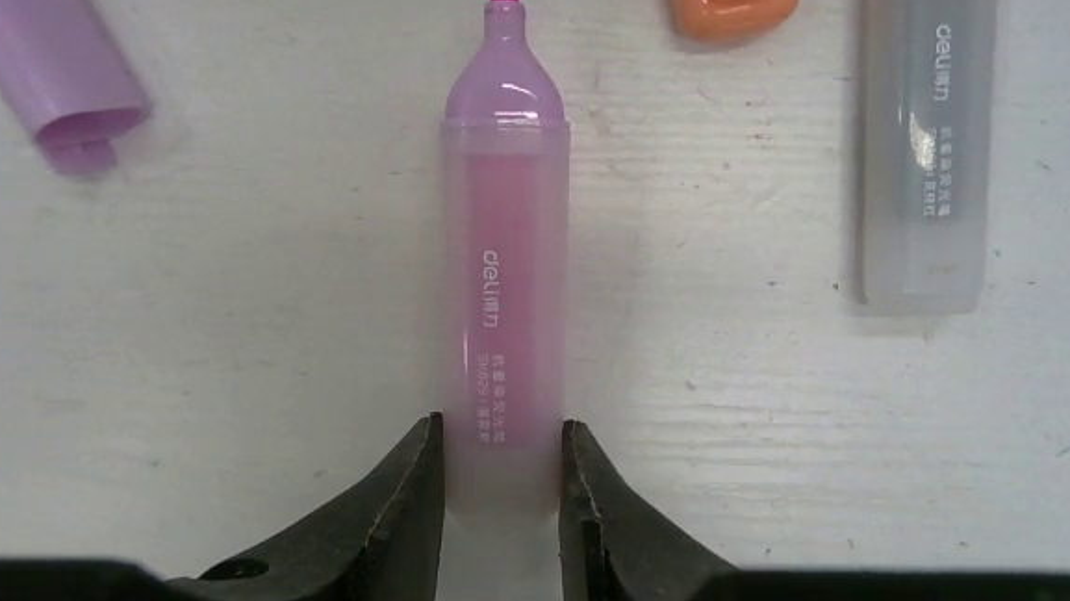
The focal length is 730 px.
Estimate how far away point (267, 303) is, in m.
0.16
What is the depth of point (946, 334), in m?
0.16
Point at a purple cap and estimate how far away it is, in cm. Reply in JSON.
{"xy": [26, 15], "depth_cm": 13.5}
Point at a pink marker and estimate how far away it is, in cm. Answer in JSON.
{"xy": [505, 134], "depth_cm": 12.6}
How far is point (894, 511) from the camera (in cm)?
16.6
